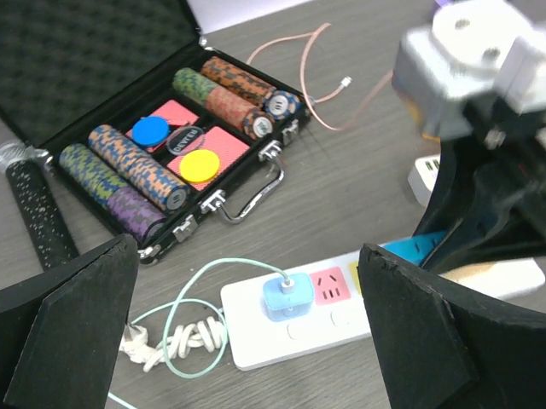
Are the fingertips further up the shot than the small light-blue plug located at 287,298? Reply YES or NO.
YES.
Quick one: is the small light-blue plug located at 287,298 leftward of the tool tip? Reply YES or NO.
NO.
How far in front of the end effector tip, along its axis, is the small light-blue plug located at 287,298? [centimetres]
~5.6 centimetres.
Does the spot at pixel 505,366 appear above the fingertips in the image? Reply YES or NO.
NO.
